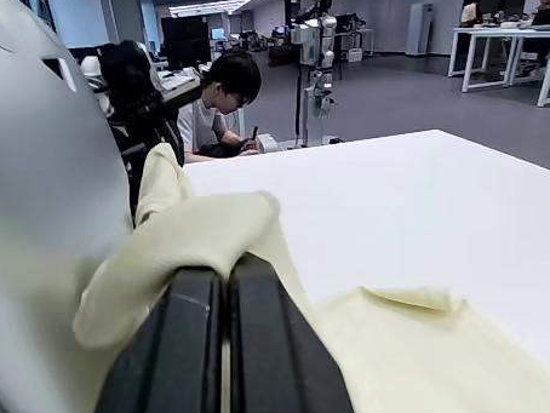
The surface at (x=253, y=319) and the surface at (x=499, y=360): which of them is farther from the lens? surface at (x=499, y=360)
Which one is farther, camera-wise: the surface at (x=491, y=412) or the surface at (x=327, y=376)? surface at (x=491, y=412)
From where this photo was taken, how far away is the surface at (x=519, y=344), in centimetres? 34.1
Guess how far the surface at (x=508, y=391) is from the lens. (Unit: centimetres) 29.9
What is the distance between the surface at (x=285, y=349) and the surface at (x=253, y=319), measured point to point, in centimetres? 0.8
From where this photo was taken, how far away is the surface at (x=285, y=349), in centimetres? 6.3
